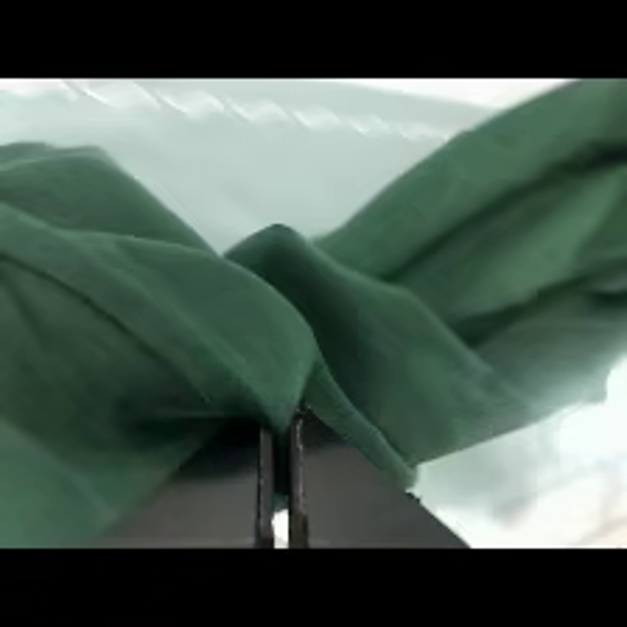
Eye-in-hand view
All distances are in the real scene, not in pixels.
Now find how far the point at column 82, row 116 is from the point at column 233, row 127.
About 70 millimetres

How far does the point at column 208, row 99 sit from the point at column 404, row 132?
About 126 millimetres

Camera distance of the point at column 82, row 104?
About 260 millimetres

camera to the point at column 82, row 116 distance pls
About 261 millimetres

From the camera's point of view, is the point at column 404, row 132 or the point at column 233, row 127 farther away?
The point at column 404, row 132

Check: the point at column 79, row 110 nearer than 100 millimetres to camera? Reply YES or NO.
NO

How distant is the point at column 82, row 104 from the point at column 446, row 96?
About 220 millimetres

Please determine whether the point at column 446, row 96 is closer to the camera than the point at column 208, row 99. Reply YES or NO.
NO

